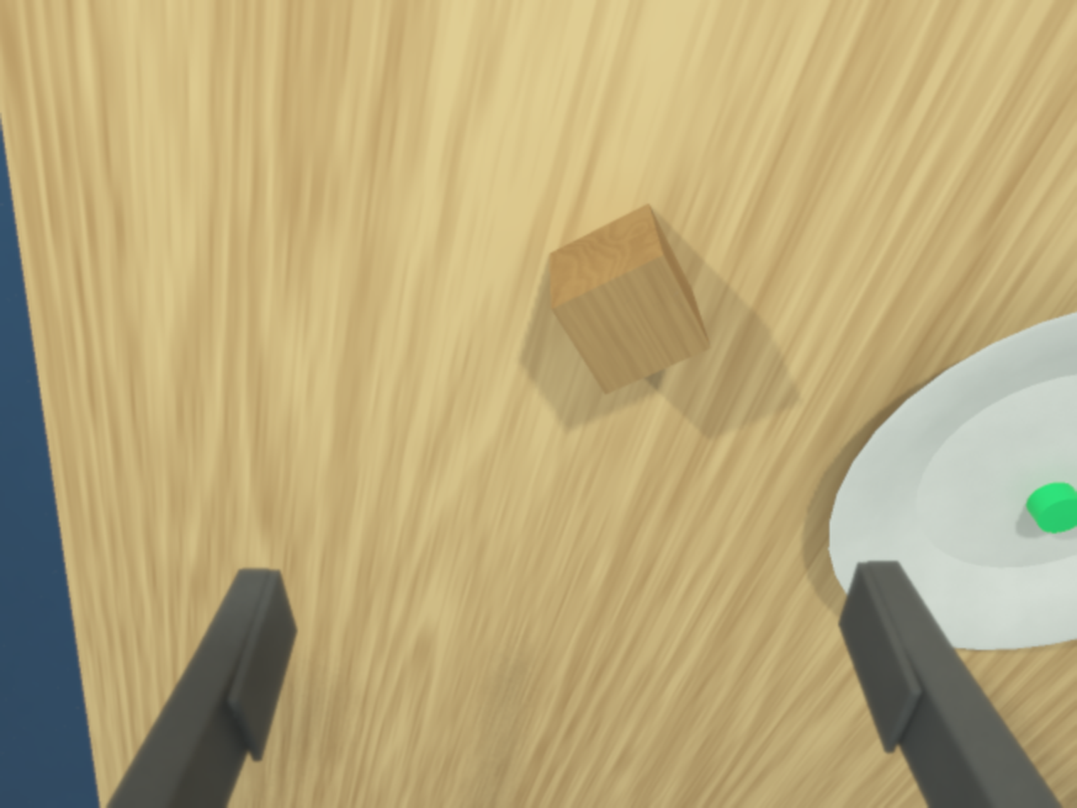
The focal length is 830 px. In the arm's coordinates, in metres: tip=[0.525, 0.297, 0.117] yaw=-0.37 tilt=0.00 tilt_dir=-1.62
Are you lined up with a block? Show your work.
Block: pixel (626, 300)
Going straight down, the gripper lands at: (547, 149)
Error right in the image ≈ 0.027 m
Error up in the image ≈ -0.038 m
Image right, in the arm's axes = (cos(yaw), sin(yaw)) = (cos(-0.37), sin(-0.37)) = (0.932, -0.362)
Image up, in the arm's axes = (-sin(yaw), cos(yaw)) = (0.362, 0.932)
Move = error right × image right + error up × image up = 0.027 × (0.932, -0.362) + (-0.038) × (0.362, 0.932) = (0.011, -0.045) m
Goal = tip + move = (0.525, 0.297) + (0.011, -0.045) = (0.536, 0.252) m
Length of the move = √(0.011² + (-0.045)²) = 0.046 m
Lined up (within 0.02 m)? 0.046 ≥ 0.02, so no
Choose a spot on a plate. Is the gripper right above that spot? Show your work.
Plate: pixel (975, 494)
Going straight down, the gripper lands at: (547, 149)
Error right in the image ≈ 0.204 m
Error up in the image ≈ -0.169 m
Image right, in the arm's axes = (cos(yaw), sin(yaw)) = (cos(-0.37), sin(-0.37)) = (0.932, -0.362)
Image up, in the arm's axes = (-sin(yaw), cos(yaw)) = (0.362, 0.932)
Move = error right × image right + error up × image up = 0.204 × (0.932, -0.362) + (-0.169) × (0.362, 0.932) = (0.129, -0.231) m
Goal = tip + move = (0.525, 0.297) + (0.129, -0.231) = (0.654, 0.066) m
Length of the move = √(0.129² + (-0.231)²) = 0.265 m
Lined up (within 0.02 m)? 0.265 ≥ 0.02, so no
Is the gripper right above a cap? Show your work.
Cap: pixel (1054, 507)
Going straight down, the gripper lands at: (547, 149)
Error right in the image ≈ 0.235 m
Error up in the image ≈ -0.167 m
Image right, in the arm's axes = (cos(yaw), sin(yaw)) = (cos(-0.37), sin(-0.37)) = (0.932, -0.362)
Image up, in the arm's axes = (-sin(yaw), cos(yaw)) = (0.362, 0.932)
Move = error right × image right + error up × image up = 0.235 × (0.932, -0.362) + (-0.167) × (0.362, 0.932) = (0.159, -0.241) m
Goal = tip + move = (0.525, 0.297) + (0.159, -0.241) = (0.684, 0.056) m
Length of the move = √(0.159² + (-0.241)²) = 0.289 m
Lined up (within 0.02 m)? 0.289 ≥ 0.02, so no
